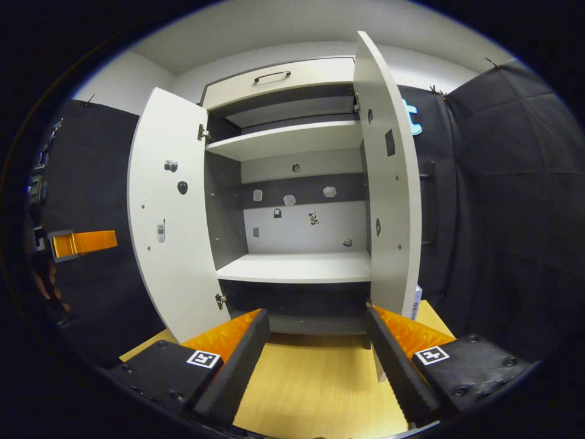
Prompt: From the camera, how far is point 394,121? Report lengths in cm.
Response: 17.9 cm

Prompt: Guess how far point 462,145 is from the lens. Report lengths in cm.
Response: 63.5 cm

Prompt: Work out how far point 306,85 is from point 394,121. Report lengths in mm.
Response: 437 mm

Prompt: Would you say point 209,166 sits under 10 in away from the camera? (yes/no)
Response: no

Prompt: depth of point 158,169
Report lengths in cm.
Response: 36.0 cm

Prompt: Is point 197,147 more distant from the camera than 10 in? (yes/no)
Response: yes

